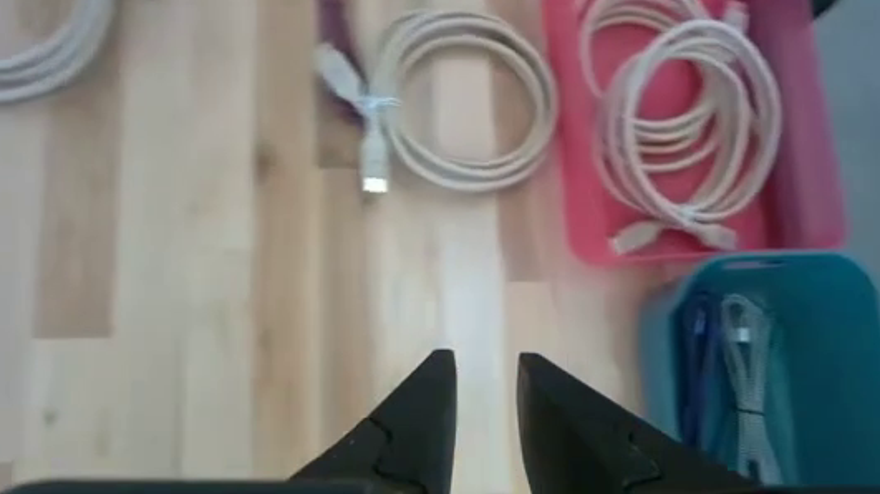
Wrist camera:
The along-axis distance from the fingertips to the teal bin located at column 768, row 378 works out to 26.0 cm.
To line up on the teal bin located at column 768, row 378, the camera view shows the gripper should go down.
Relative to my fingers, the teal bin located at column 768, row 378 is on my right.
